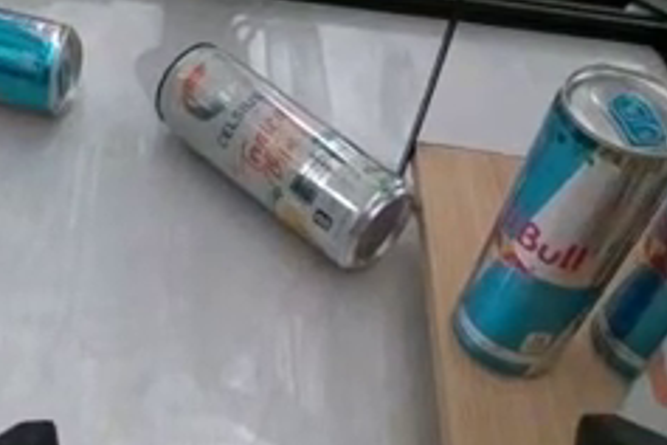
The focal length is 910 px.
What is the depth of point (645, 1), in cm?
72.4
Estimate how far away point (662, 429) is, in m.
0.238
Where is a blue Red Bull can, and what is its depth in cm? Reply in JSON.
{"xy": [617, 139], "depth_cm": 31.7}
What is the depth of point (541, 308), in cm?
37.6
